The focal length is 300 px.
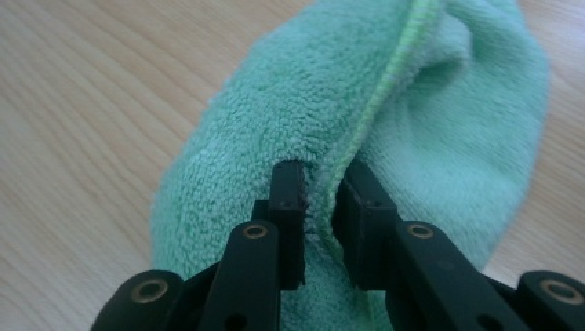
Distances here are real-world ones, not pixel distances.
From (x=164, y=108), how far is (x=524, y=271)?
0.165 metres

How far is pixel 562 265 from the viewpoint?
10.5cm

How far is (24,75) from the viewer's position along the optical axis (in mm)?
167

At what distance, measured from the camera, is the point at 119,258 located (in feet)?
0.399

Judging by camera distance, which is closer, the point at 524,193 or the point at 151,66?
the point at 524,193

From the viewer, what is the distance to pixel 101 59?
0.165 meters

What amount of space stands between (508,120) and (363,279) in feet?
0.259

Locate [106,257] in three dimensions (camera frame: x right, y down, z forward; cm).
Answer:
(-7.6, 3.8, 12.2)

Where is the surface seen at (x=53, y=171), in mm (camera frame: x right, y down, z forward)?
(-113, 3, 141)

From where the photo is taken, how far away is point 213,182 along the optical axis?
98 mm

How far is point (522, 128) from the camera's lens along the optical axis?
10.3 centimetres

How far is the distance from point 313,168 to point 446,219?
4.4 centimetres

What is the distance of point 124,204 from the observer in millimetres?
130

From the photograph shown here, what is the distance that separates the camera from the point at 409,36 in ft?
0.311

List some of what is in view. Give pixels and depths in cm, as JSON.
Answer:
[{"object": "green cloth", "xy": [387, 130], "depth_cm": 10.7}]

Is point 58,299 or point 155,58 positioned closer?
point 58,299

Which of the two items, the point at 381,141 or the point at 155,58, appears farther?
the point at 155,58

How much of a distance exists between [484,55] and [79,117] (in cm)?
18.9
